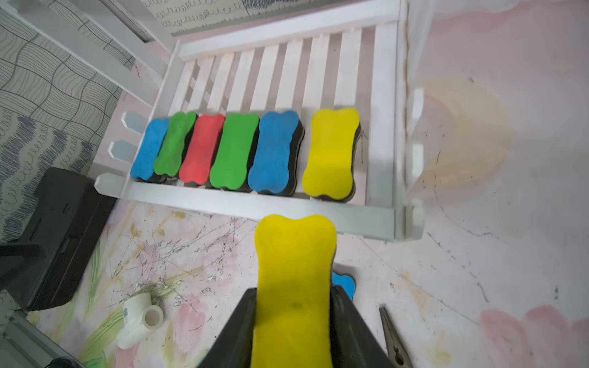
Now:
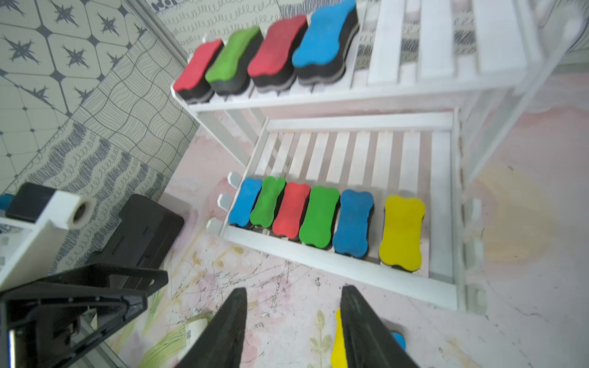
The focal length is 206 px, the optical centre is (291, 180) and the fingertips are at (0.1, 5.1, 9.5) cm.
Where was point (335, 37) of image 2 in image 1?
out of view
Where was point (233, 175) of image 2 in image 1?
[129, 117]
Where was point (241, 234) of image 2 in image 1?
[149, 189]
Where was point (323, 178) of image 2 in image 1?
[246, 106]
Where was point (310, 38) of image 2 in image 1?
out of view
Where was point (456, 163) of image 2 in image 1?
[401, 56]
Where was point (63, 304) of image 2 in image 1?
out of view
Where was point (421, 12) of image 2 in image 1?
out of view
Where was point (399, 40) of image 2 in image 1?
out of view
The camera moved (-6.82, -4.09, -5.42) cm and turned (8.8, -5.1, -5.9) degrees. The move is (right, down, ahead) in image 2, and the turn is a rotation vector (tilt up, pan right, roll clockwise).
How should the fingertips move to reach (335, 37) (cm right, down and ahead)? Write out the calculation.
Match in image 1: out of view, so can't triangulate
Estimated depth ≈ 14.8 cm
Right of the camera ≈ 3.1 cm
Down from the camera ≈ -9.5 cm
From the fingertips = (right, down, depth) − fingertips = (3.1, -9.5, 14.8) − (0.1, 5.1, 9.5) = (3.0, -14.6, 5.3) cm
Would the fingertips close on that exact spot? no
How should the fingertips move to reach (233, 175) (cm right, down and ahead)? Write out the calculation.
Match in image 1: (129, 117)
Lens distortion: small
Without the rotation = (129, 117) rotated by (-8.8, 5.1, 5.9) degrees = (167, 139)
Parallax in x = 167 − 233 = -66 px
Pixels from centre = 167 − 291 = -124 px
Depth = (focal length × move right − pixels from centre × move ahead) ÷ parallax = (206 × (-6.82) − (-124) × (-5.42)) ÷ (-66) = (-1404.92 − 672.08) ÷ (-66) = -2077 ÷ (-66) = 31.5 cm
Right of the camera ≈ -8.9 cm
Down from the camera ≈ -0.6 cm
From the fingertips = (right, down, depth) − fingertips = (-8.9, -0.6, 31.5) − (0.1, 5.1, 9.5) = (-9.0, -5.7, 22.0) cm
Would the fingertips close on that exact spot? no
